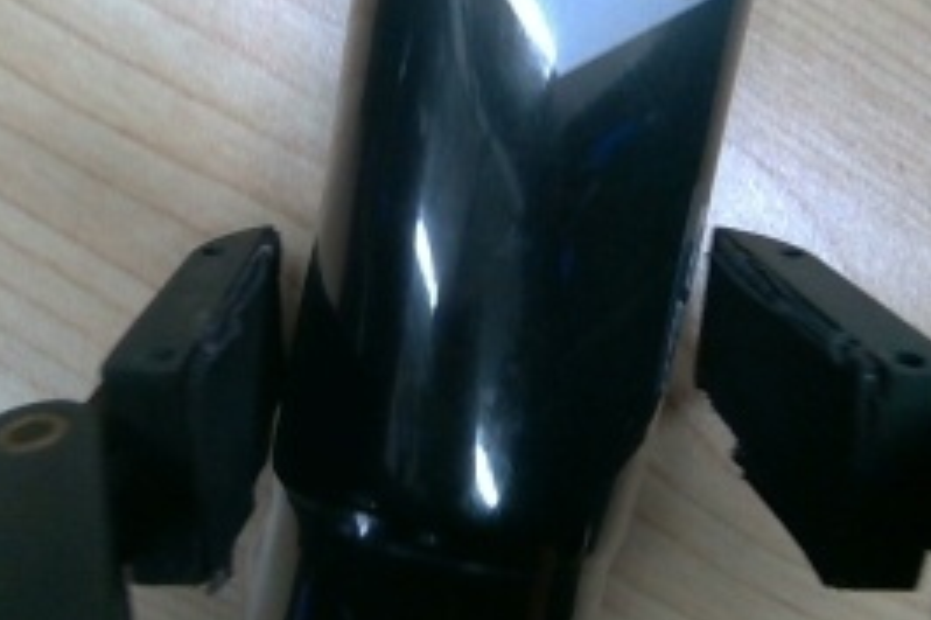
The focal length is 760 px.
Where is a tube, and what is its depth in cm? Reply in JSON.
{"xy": [526, 141], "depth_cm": 7.1}
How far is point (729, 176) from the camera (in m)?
0.111
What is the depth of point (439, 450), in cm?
7.0
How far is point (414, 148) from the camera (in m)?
0.072
